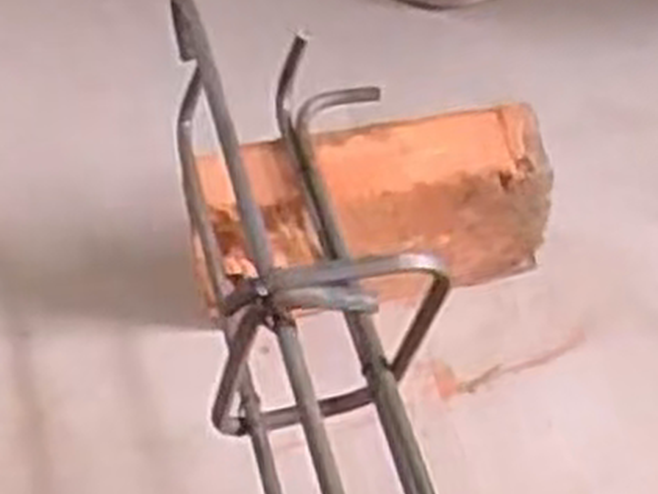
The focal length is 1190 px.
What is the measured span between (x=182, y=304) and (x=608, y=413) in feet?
0.79

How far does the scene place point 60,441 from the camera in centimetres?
63.1

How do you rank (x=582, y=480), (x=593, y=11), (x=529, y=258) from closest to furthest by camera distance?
(x=582, y=480) → (x=529, y=258) → (x=593, y=11)

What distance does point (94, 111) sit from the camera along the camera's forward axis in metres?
0.78

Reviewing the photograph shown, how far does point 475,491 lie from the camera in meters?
0.60

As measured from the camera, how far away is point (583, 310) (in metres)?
0.67

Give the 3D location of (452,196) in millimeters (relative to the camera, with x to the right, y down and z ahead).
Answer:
(63, -26, 609)

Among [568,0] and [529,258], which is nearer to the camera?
[529,258]

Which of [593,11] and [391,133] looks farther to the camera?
[593,11]

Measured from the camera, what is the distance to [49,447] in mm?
629

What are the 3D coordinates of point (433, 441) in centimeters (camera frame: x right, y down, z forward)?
(5.5, 10.3, 62.4)

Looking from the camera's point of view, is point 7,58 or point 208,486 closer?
point 208,486

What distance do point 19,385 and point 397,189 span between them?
0.23m

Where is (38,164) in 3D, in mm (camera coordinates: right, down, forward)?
(-178, -50, 758)

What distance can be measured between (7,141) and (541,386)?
375mm

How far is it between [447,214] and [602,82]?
0.672 ft

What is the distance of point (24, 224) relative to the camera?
724 millimetres

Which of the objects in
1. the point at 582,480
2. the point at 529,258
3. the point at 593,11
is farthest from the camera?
the point at 593,11

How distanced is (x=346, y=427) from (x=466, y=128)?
0.559 feet

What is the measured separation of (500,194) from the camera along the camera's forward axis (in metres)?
0.61

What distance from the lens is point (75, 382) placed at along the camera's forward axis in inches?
25.57

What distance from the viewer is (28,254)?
708 mm
